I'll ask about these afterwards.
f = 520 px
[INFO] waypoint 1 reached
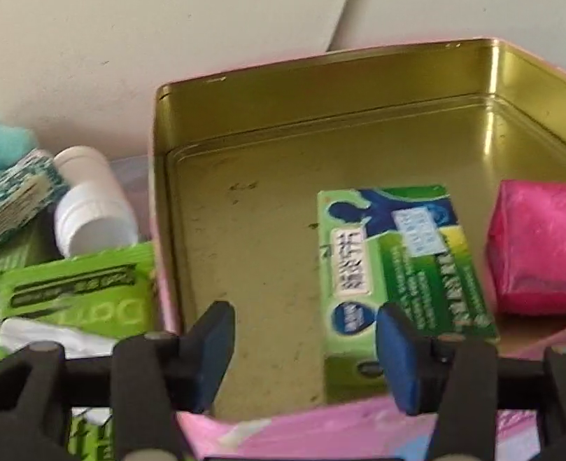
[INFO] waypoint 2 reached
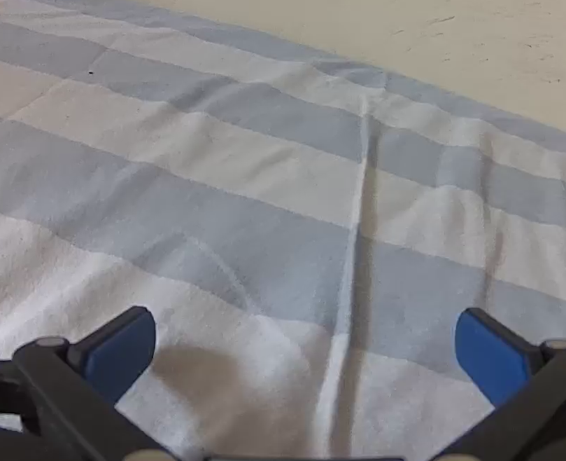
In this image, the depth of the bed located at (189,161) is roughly 25.0cm.
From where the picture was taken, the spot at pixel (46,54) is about 32.1cm away.
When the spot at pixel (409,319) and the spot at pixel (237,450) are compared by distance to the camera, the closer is the spot at pixel (237,450).
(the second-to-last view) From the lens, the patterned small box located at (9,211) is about 28.1cm away.
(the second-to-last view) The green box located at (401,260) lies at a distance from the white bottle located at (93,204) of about 17.5cm.
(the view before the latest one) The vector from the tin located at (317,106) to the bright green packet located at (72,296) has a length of 27.0cm.
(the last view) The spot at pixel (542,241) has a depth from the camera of 24.9cm.
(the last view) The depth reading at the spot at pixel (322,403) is 15.8cm.
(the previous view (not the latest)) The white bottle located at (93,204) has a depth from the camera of 29.0cm.
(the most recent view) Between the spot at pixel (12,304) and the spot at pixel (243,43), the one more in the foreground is the spot at pixel (12,304).
